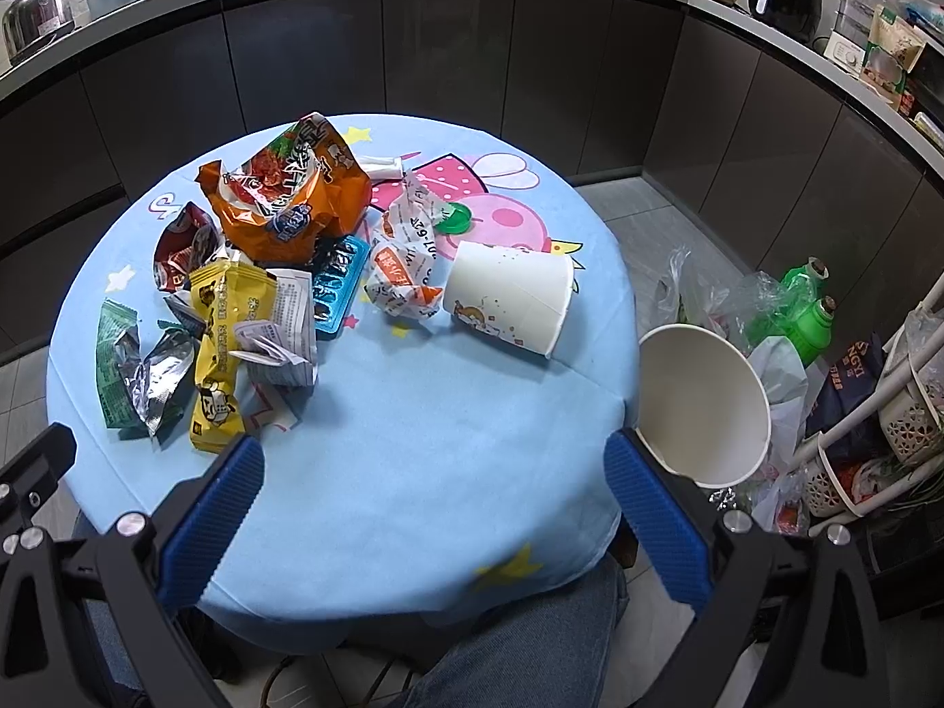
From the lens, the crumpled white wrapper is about 284mm away.
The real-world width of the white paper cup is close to 79mm.
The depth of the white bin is 458mm.
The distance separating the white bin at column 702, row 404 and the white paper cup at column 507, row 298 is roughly 379mm.
